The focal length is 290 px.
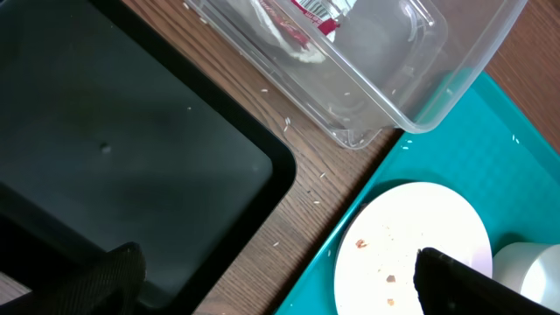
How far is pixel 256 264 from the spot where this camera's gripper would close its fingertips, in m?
0.183

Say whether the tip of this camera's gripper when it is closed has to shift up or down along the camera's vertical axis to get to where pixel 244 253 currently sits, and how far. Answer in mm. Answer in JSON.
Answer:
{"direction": "down", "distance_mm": 54}

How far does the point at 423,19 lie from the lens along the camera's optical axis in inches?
12.27

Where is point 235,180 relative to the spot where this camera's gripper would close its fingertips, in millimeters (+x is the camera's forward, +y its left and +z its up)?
(163, 40, 13)

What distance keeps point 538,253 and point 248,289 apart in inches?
11.85

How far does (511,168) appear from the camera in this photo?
347mm

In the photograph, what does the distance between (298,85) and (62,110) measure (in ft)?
0.656

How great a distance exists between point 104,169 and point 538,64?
0.516 m

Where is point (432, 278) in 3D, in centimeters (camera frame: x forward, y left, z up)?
(8.6, -4.6, -3.7)

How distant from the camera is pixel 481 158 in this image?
0.335 m

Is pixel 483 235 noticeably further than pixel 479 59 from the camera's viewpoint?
Yes

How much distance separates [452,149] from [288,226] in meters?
0.211

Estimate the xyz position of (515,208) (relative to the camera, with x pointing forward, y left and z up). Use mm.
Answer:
(348, -291, -63)

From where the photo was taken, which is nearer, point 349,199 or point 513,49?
point 349,199

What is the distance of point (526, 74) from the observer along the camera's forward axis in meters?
0.360

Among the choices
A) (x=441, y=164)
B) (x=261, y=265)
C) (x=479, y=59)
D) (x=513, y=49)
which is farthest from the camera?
(x=513, y=49)

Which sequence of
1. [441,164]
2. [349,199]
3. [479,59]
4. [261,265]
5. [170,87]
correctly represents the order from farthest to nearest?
1. [441,164]
2. [349,199]
3. [261,265]
4. [170,87]
5. [479,59]

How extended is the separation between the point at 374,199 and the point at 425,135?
103 millimetres

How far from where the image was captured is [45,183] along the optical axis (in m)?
0.220

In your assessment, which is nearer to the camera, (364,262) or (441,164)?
(364,262)

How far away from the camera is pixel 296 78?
270 mm

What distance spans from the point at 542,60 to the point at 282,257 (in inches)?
16.47

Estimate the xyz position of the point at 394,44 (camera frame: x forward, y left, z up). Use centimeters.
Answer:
(30.6, -12.3, 12.4)

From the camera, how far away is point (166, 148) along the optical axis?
0.800 feet

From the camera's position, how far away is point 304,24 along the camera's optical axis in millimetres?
170

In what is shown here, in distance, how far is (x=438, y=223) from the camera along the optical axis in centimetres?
30.3

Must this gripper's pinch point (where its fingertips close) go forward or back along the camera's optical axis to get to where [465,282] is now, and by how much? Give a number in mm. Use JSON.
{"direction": "back", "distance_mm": 24}
